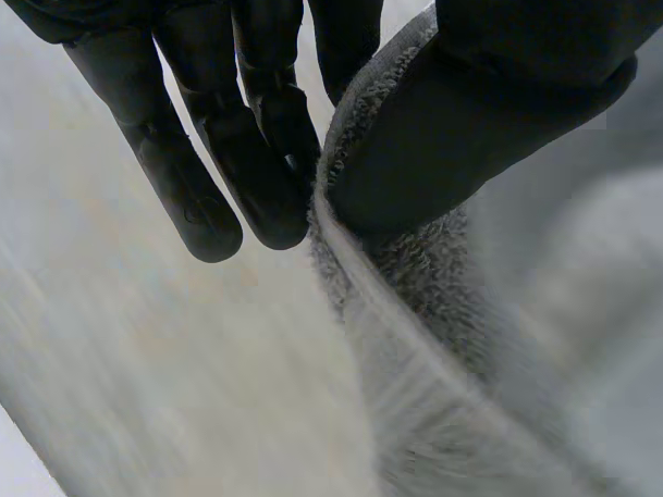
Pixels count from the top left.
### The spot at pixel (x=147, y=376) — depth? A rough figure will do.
The z-distance from the camera to the spot at pixel (x=147, y=376) is 53 centimetres.

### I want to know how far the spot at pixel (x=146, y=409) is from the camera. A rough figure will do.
The range from the camera to the spot at pixel (x=146, y=409) is 52 centimetres.

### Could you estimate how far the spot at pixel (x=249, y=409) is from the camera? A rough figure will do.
The spot at pixel (x=249, y=409) has a depth from the camera of 53 centimetres.

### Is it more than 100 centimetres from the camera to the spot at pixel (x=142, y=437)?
no

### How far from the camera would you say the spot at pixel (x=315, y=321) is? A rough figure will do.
The spot at pixel (x=315, y=321) is at a depth of 56 centimetres.

